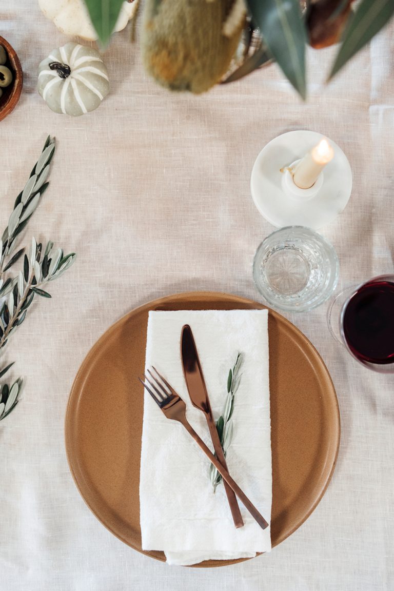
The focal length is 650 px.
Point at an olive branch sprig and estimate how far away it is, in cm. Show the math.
Position in the image: (227, 416)
Edge pixels: (214, 491), (238, 353)
Size in pixels = sqrt((238 - 214)^2 + (491 - 353)^2) = 140 px
Actual size ≈ 14.5 cm
Depth = focal length * actual size / size in pixels = 650 * 14.5 / 140 = 67.3 cm
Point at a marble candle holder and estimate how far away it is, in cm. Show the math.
Position in the image: (291, 195)
Edge pixels: (254, 166), (347, 201)
Size in pixels = sqrt((347 - 254)^2 + (201 - 166)^2) = 99 px
Actual size ≈ 10.3 cm
Depth = focal length * actual size / size in pixels = 650 * 10.3 / 99 = 67.6 cm
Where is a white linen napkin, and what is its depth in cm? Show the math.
Position in the image: (183, 460)
Edge pixels: (198, 561), (215, 311)
Size in pixels = sqrt((215 - 198)^2 + (561 - 311)^2) = 251 px
Actual size ≈ 25.9 cm
Depth = focal length * actual size / size in pixels = 650 * 25.9 / 251 = 67.1 cm
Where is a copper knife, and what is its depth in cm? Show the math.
Position in the image: (205, 408)
Edge pixels: (182, 328), (239, 527)
Size in pixels = sqrt((239 - 182)^2 + (527 - 328)^2) = 207 px
Actual size ≈ 21.5 cm
Depth = focal length * actual size / size in pixels = 650 * 21.5 / 207 = 67.5 cm
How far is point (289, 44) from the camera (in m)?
0.348
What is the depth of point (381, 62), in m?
0.691
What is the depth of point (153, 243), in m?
0.703
